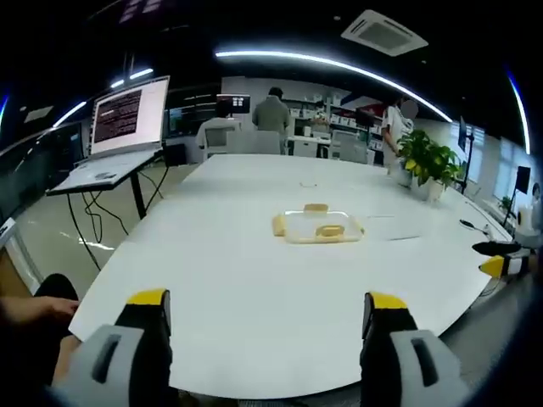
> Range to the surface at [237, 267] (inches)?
Approximately 10.8 inches.
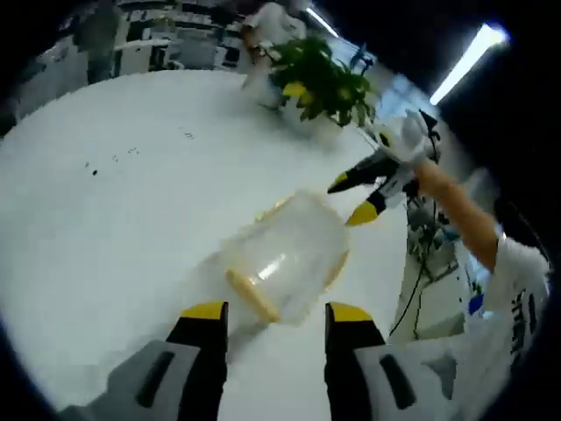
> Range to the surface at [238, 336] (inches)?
Approximately 7.2 inches.
